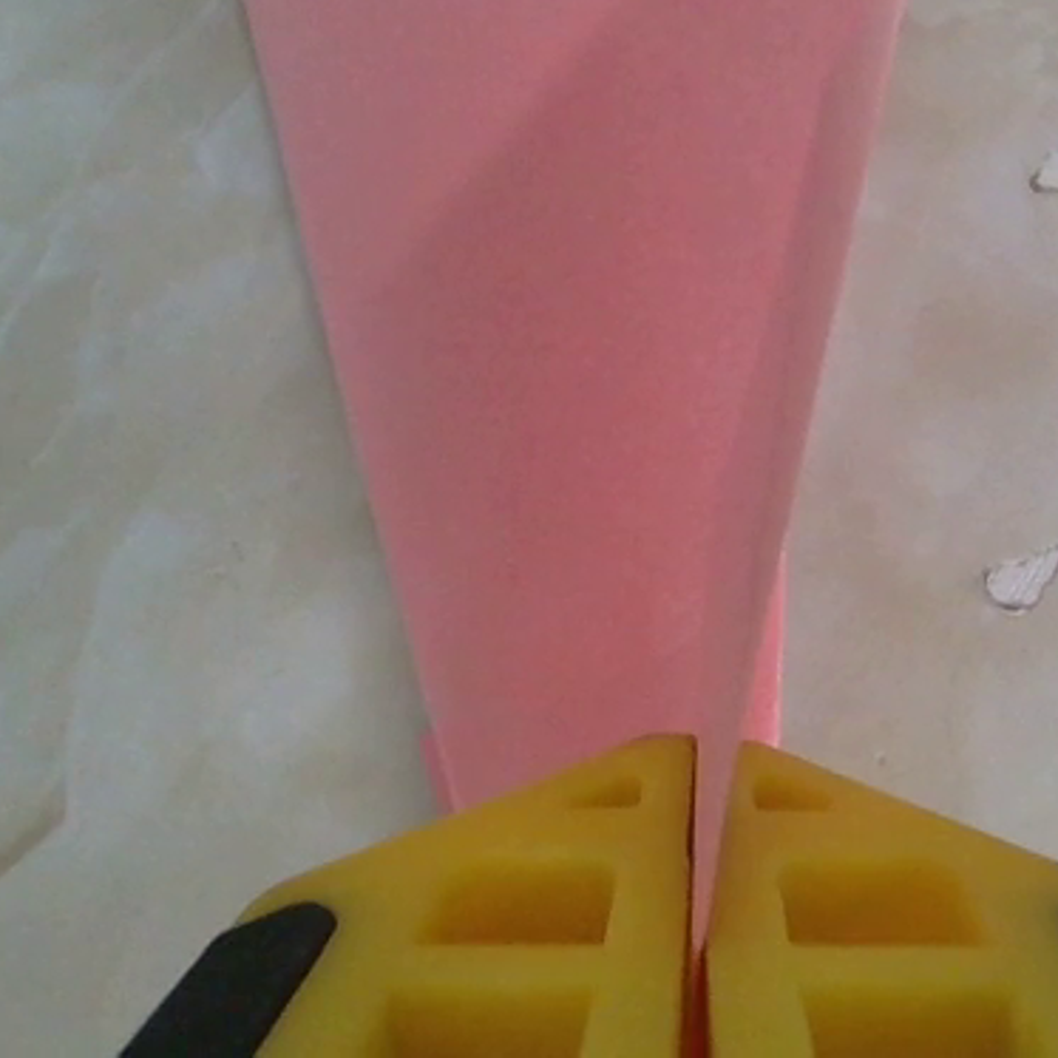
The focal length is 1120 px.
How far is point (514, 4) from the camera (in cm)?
14.4
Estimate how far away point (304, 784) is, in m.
0.116
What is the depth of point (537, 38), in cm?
14.3
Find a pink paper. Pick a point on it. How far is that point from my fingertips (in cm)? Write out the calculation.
Where the fingertips would meet: pixel (700, 794), depth ≈ 9.4 cm
Pink paper: pixel (574, 21), depth ≈ 14.3 cm
Forward = object depth − fingertip depth = 14.3 − 9.4 = 4.9 cm
Right of the fingertips ≈ -1.6 cm
Down from the fingertips ≈ -8.1 cm
Straight-line distance = √(forward² + right² + down²) = √(4.9² + (-1.6)² + (-8.1)²) = 9.6 cm
